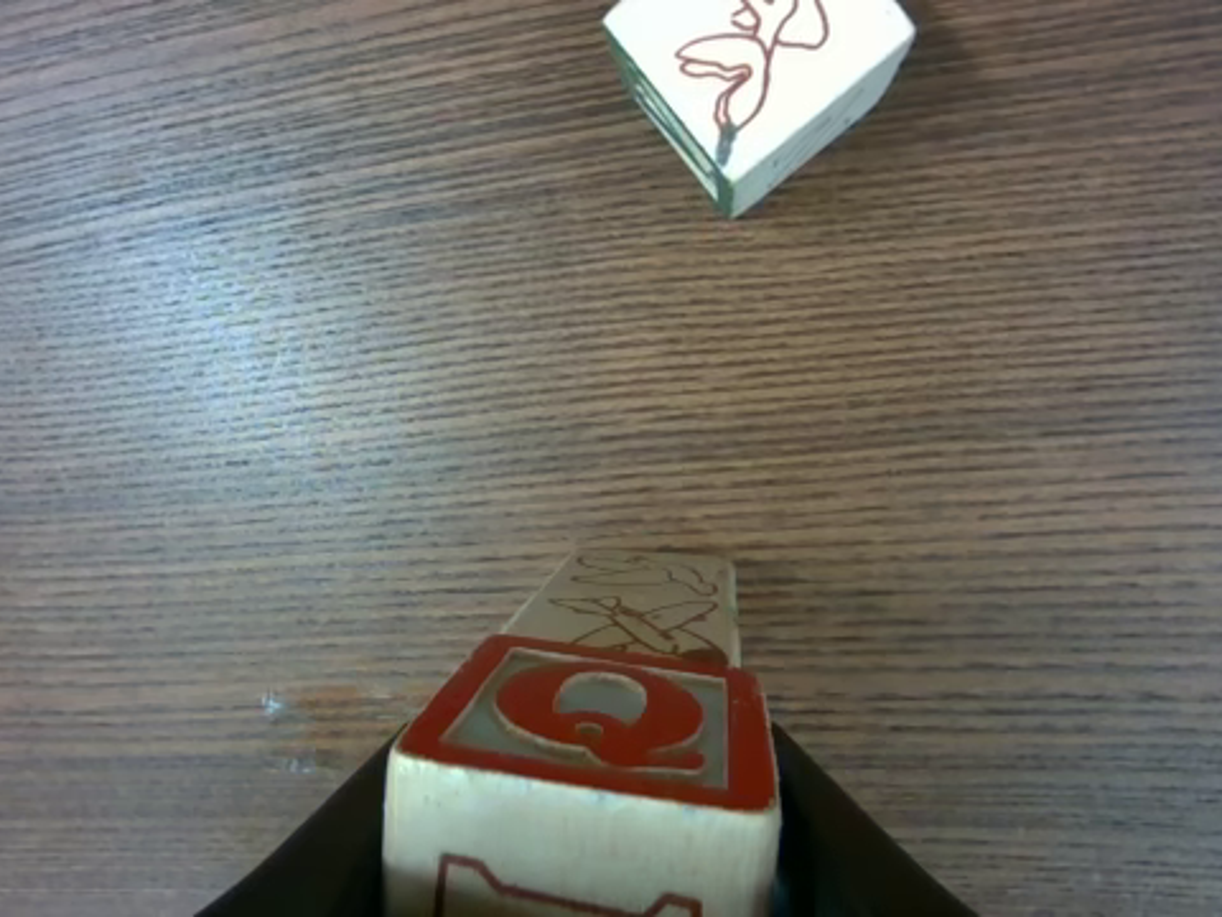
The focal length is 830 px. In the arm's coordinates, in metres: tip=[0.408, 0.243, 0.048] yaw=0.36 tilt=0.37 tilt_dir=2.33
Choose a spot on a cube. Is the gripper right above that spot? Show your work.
Cube: pixel (581, 765)
Spot straight below the gripper: (591, 759)
Offset right in the picture ≈ 0.003 m
Offset up in the picture ≈ 0.014 m
Picture right, in the arm's axes = (cos(yaw), sin(yaw)) = (cos(0.36), sin(0.36)) = (0.936, 0.352)
Picture up, in the arm's axes = (-sin(yaw), cos(yaw)) = (-0.352, 0.936)
Move = offset right × picture right + offset up × picture up = 0.003 × (0.936, 0.352) + 0.014 × (-0.352, 0.936) = (-0.002, 0.014) m
New position = tip + move = (0.408, 0.243) + (-0.002, 0.014) = (0.406, 0.257) m
Length of the move = √((-0.002)² + 0.014²) = 0.014 m
Lined up (within 0.02 m)? 0.014 < 0.02, so yes
